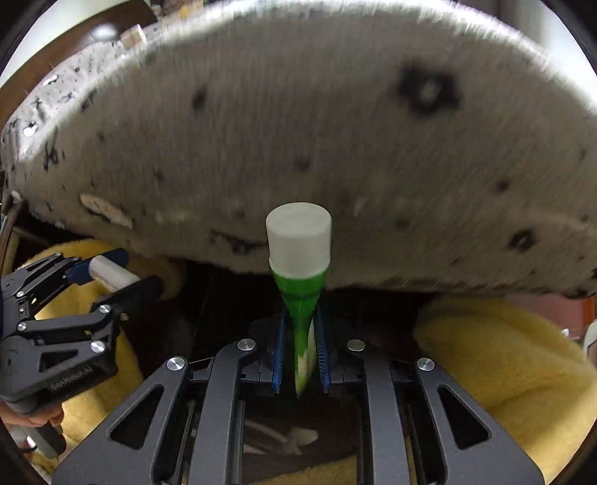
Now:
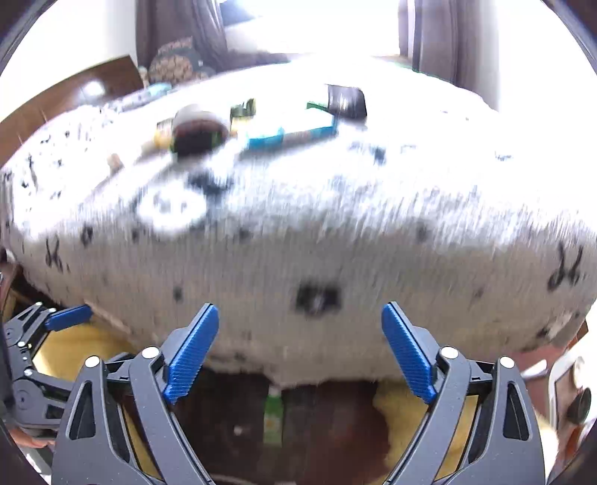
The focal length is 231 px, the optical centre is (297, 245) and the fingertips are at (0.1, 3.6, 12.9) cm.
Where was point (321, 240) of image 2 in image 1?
[422, 22]
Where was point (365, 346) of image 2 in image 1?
[477, 192]
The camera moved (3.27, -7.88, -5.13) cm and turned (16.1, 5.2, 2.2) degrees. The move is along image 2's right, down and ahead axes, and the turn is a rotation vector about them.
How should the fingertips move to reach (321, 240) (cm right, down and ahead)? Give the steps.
Same point in image 1: (422, 22)
Lens distortion: too large to triangulate
Depth by eye: about 13.3 cm
Right of the camera = (x - centre x) * depth / focal length = (321 - 297) * 13.3 / 231 = 1.4 cm
Down from the camera = (y - centre y) * depth / focal length = (240 - 245) * 13.3 / 231 = -0.3 cm
Offset = (right, down, depth) - fingertips = (1.4, -0.3, 13.3) - (0.1, 3.6, 12.9) = (1.3, -3.9, 0.4) cm
Between the fingers? no
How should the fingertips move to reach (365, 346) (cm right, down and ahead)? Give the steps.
Same point in image 1: (477, 192)
Lens distortion: too large to triangulate
Depth by eye: about 15.6 cm
Right of the camera: about 5.1 cm
Down from the camera: about 7.6 cm
Offset = (right, down, depth) - fingertips = (5.1, 7.6, 15.6) - (0.1, 3.6, 12.9) = (5.0, 4.0, 2.7) cm
Between the fingers? no
